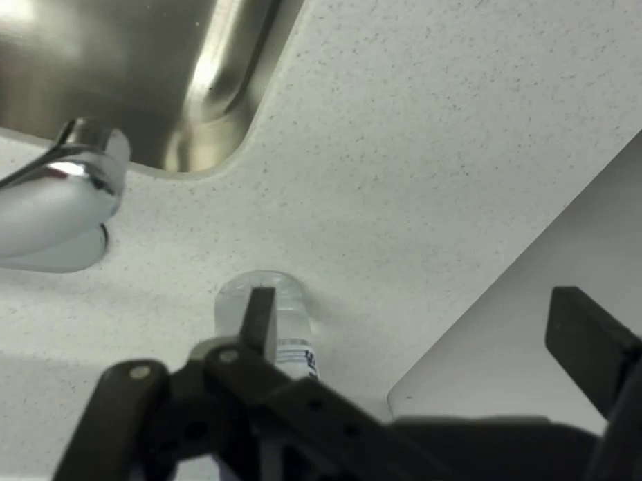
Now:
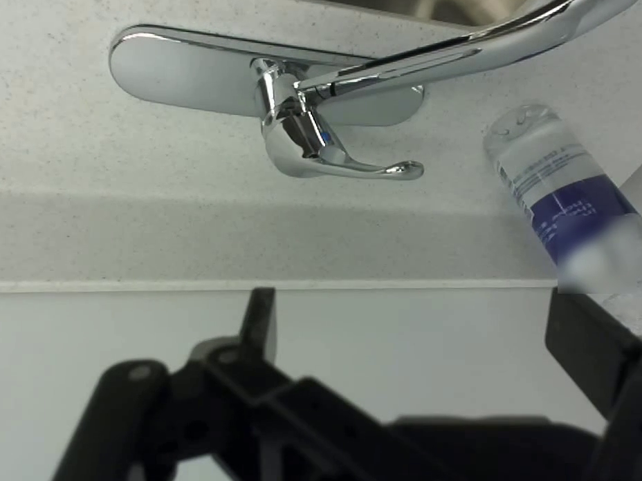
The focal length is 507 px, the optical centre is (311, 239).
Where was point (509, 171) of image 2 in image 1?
hidden
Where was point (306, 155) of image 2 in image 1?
out of view
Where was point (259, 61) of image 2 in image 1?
out of view
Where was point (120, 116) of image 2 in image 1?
out of view
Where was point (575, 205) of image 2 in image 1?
hidden
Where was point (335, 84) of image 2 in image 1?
out of view
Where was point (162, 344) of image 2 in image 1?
out of view
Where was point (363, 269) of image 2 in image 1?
[3, 457]
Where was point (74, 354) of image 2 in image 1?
out of view
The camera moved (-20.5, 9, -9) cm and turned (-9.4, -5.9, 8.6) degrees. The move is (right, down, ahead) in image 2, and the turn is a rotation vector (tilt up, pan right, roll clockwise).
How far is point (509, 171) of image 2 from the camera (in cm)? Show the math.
Match in image 1: hidden, so can't triangulate
Depth by eye ≈ 48.3 cm
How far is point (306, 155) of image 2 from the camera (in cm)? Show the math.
Match in image 1: out of view, so can't triangulate
Depth by eye ≈ 33.5 cm
